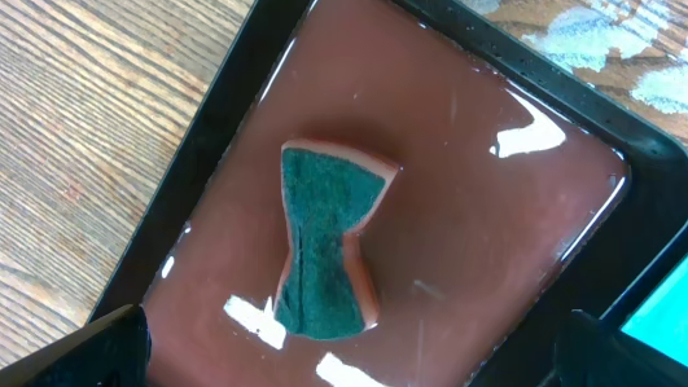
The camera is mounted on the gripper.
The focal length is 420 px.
how far is the spot at pixel (x=236, y=82) from the spot at pixel (x=626, y=295) in real life
Measure in centimeters. Reply in plain English.
approx 18.5 cm

Estimate how far from the lens the spot at pixel (x=74, y=130) is. Measure in centimeters. Reply in plain English.
Maybe 24.2 cm.

quick q: the spot at pixel (x=626, y=295) farther from cam than the spot at pixel (x=175, y=124)? Return a boolean.
False

the spot at pixel (x=236, y=82) vs the spot at pixel (x=141, y=329), which is further away
Reply in plain English.
The spot at pixel (x=236, y=82), it's more distant.

Compute the depth of the spot at pixel (x=139, y=53) in camera coordinates. Measure in centimeters. Reply in plain English.
Approximately 22.7 cm.

